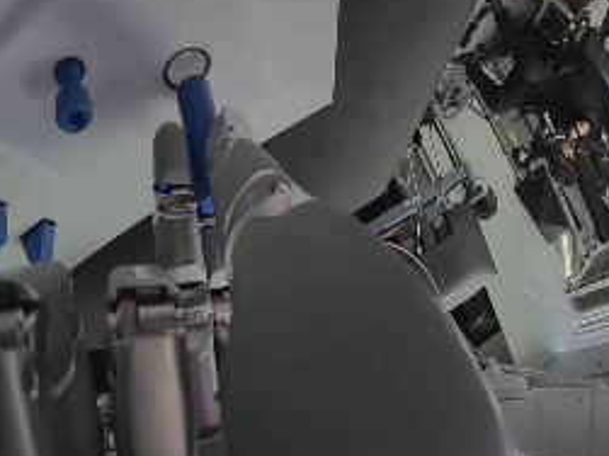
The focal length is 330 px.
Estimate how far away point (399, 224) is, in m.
1.469
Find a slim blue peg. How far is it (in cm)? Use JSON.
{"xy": [195, 117], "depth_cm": 13.2}
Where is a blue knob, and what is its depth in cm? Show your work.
Position in the image: (71, 88)
Edges: (71, 56), (75, 134)
Size in the image = √((75 - 71)² + (134 - 56)²) = 78 px
Physical size ≈ 2.4 cm
Depth = focal length · physical size / size in the image = 330 · 2.4 / 78 = 10.2 cm
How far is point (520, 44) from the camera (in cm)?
166.4
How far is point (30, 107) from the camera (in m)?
0.104
